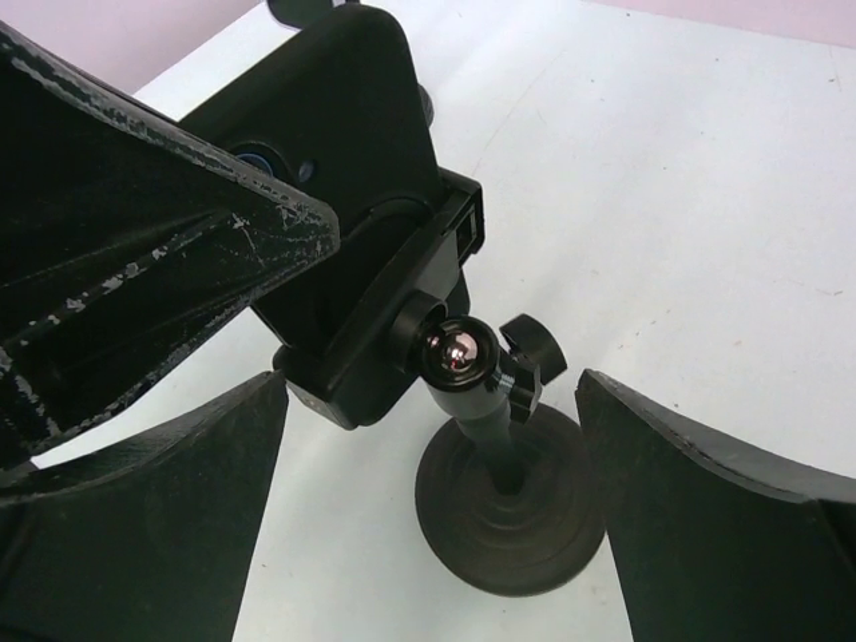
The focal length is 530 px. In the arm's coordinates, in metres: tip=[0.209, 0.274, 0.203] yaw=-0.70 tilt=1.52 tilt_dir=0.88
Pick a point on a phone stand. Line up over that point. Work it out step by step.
Phone stand: at (515, 502)
Spot straight below the gripper: (484, 542)
Offset right in the image ≈ 0.020 m
Offset up in the image ≈ 0.021 m
Image right, in the arm's axes = (cos(yaw), sin(yaw)) = (cos(-0.70), sin(-0.70)) = (0.765, -0.644)
Image up, in the arm's axes = (-sin(yaw), cos(yaw)) = (0.644, 0.765)
Move = offset right × image right + offset up × image up = 0.020 × (0.765, -0.644) + 0.021 × (0.644, 0.765) = (0.029, 0.003) m
Goal = tip + move = (0.209, 0.274) + (0.029, 0.003) = (0.238, 0.277) m
Distance to move = √(0.029² + 0.003²) = 0.029 m
Lined up before moving (within 0.02 m)? 0.029 ≥ 0.02, so no
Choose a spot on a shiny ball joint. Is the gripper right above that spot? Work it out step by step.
Shiny ball joint: at (455, 355)
Spot straight below the gripper: (484, 542)
Offset right in the image ≈ 0.006 m, after correcting for the viewing angle (in raw pixels, the point is left of the landing spot)
Offset up in the image ≈ 0.016 m
Image right, in the arm's axes = (cos(yaw), sin(yaw)) = (cos(-0.70), sin(-0.70)) = (0.765, -0.644)
Image up, in the arm's axes = (-sin(yaw), cos(yaw)) = (0.644, 0.765)
Move = offset right × image right + offset up × image up = 0.006 × (0.765, -0.644) + 0.016 × (0.644, 0.765) = (0.015, 0.008) m
Goal = tip + move = (0.209, 0.274) + (0.015, 0.008) = (0.224, 0.282) m
Distance to move = √(0.015² + 0.008²) = 0.017 m
Lined up (within 0.02 m)? 0.017 < 0.02, so yes
